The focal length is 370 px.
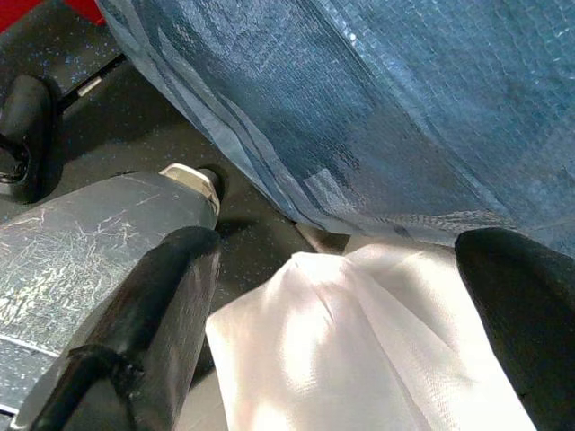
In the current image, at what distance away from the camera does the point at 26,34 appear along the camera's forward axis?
541mm

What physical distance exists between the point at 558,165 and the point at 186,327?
10.4 centimetres

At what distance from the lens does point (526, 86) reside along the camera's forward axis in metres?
0.087

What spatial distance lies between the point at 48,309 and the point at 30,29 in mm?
630

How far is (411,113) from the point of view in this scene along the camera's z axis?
0.114 m

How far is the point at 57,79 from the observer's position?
55.7cm

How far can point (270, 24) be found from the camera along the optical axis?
130 millimetres

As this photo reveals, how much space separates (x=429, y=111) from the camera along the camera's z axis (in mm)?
109

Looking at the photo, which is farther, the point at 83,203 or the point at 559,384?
the point at 83,203

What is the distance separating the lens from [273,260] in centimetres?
66.1

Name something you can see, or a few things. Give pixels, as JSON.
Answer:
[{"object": "white cloth", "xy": [359, 358]}]

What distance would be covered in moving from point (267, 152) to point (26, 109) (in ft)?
1.569

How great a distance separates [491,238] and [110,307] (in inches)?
3.26

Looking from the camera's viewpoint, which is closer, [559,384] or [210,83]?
[559,384]

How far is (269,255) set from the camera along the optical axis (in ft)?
2.159

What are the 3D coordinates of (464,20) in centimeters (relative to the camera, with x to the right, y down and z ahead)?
(4.2, -4.5, 8.5)

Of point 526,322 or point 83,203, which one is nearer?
point 526,322

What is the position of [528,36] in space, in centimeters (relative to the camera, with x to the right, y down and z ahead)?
(5.3, -3.8, 8.0)
